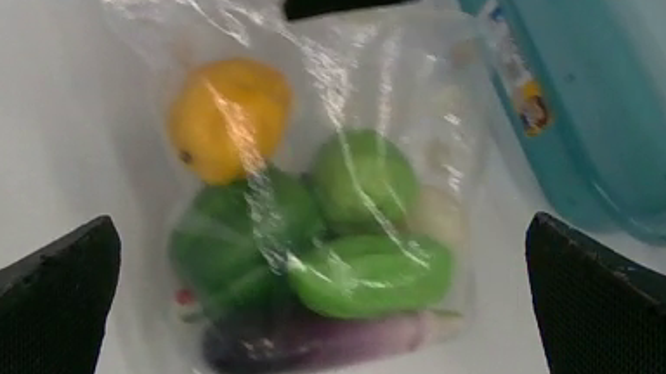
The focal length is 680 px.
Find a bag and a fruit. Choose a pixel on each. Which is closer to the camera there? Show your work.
Bag: at (325, 139), depth ≈ 45.5 cm
Fruit: at (228, 116), depth ≈ 36.3 cm
Compare the depths: 36.3 < 45.5
Answer: fruit
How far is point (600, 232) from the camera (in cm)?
57.0
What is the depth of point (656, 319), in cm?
9.3
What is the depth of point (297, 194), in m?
0.397
